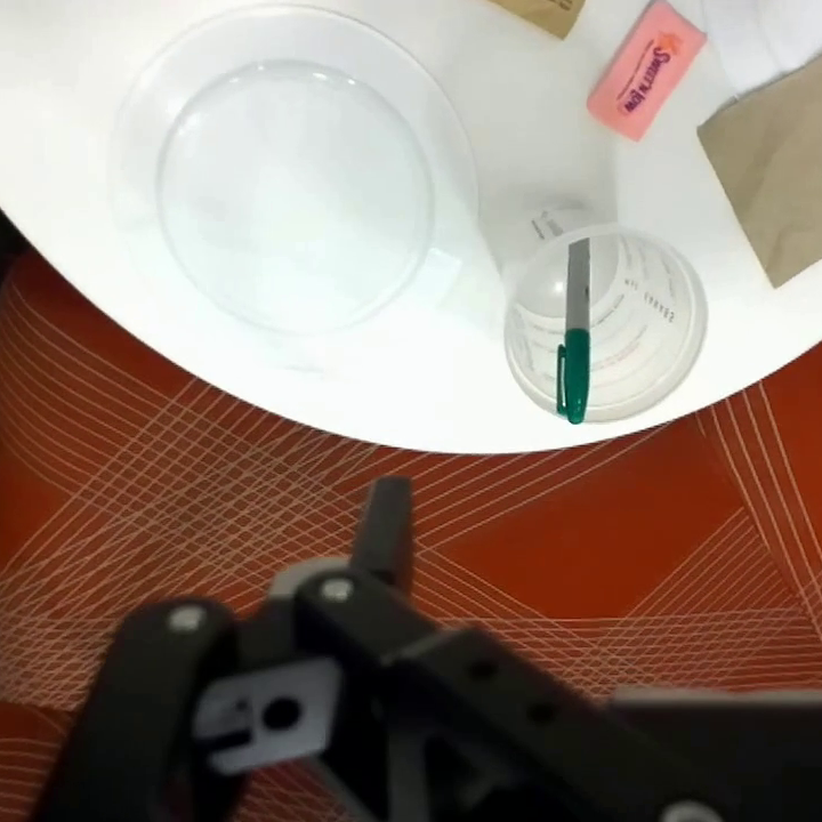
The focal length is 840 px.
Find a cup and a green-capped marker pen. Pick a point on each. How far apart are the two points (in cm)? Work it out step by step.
Cup: at (646, 298), depth: about 42.7 cm
Green-capped marker pen: at (575, 357), depth: about 37.7 cm
Gap in the image plane: about 5.4 cm
Depth gap = 42.7 - 37.7 = 5.0 cm
Total distance = sqrt(gap in the image plane^2 + depth gap^2) = sqrt(5.4^2 + 5.0^2) = 7.4 cm
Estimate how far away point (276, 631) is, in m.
0.114
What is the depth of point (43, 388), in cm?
75.0
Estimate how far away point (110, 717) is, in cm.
9.0
